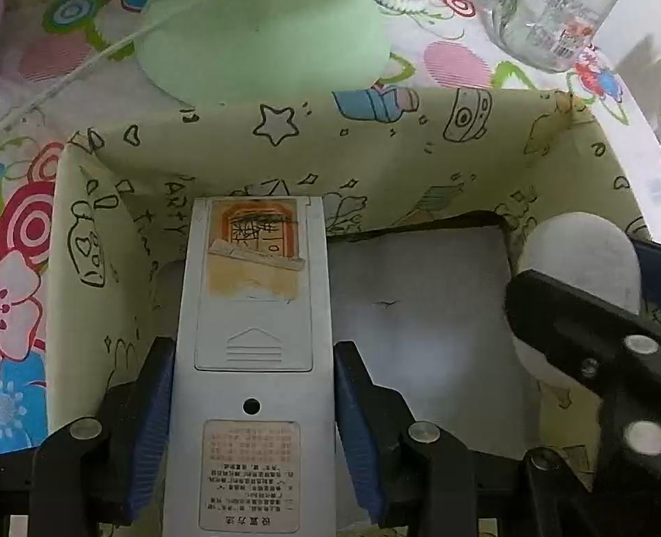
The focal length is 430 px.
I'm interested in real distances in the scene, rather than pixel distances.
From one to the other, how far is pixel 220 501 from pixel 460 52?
31.7 centimetres

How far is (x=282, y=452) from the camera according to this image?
10.1 centimetres

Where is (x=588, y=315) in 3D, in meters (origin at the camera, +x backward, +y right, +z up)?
(-0.084, 0.060, -0.011)

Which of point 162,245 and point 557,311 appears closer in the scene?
point 557,311

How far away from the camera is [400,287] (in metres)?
0.20

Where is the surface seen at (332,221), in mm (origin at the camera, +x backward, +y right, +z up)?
(-173, 1, 19)

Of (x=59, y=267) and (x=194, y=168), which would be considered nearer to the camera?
(x=59, y=267)

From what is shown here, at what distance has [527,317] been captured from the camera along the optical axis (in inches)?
4.07

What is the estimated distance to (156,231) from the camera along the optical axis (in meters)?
0.15

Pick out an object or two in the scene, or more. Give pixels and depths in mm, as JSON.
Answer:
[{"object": "grey remote control", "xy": [250, 379], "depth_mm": 108}, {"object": "pale green fabric box", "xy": [302, 130], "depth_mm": 120}]

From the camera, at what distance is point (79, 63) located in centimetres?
22.2

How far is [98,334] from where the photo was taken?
98mm

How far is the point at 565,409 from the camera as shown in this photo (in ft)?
0.55

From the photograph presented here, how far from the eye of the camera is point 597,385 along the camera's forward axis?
0.07 meters

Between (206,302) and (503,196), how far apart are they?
0.481 ft

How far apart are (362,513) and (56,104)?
11.13 inches

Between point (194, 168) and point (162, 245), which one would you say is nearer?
point (194, 168)

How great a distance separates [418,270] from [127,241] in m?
0.13
